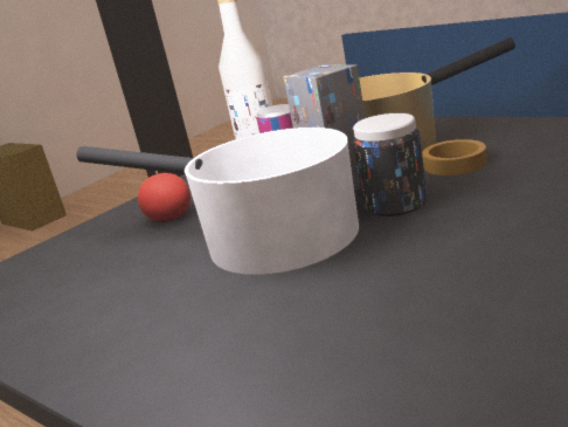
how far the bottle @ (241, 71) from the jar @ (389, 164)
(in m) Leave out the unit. 0.36
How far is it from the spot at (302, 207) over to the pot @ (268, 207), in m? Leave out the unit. 0.04
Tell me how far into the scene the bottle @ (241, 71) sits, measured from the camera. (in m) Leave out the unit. 0.97
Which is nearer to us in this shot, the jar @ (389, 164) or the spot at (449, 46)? jar @ (389, 164)
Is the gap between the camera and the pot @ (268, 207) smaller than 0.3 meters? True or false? False
